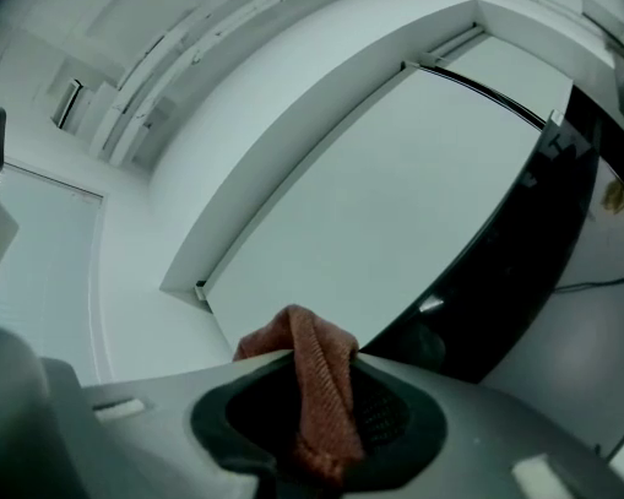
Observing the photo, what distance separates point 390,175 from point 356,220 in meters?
0.161

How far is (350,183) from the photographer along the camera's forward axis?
1.713 feet

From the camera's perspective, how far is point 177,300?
634 millimetres

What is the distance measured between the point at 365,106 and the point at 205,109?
884 mm

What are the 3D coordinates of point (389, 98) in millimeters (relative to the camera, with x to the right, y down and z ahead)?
(266, -544, 530)

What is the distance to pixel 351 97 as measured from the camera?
1.835 feet

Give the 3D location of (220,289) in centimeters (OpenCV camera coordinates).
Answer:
(-35.1, 15.1, 66.0)

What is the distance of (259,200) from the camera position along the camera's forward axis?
2.142ft

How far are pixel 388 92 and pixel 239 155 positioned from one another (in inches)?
22.59

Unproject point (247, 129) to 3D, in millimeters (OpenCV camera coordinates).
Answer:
(-221, -404, 553)

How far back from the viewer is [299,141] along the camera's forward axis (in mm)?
585

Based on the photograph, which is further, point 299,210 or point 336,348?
point 299,210

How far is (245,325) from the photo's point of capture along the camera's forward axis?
0.574m

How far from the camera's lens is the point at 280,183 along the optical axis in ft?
2.144

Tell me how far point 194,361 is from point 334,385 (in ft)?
2.141

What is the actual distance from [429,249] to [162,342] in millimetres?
820

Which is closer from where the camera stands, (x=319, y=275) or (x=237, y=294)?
(x=319, y=275)

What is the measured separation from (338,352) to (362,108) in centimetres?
75.6

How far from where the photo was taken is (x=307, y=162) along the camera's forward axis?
608 mm

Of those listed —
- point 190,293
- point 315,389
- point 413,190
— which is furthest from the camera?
point 190,293

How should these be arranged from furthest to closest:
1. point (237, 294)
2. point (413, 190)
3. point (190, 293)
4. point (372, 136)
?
point (190, 293), point (237, 294), point (372, 136), point (413, 190)

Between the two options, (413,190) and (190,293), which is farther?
(190,293)

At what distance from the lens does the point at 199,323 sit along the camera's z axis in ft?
2.096
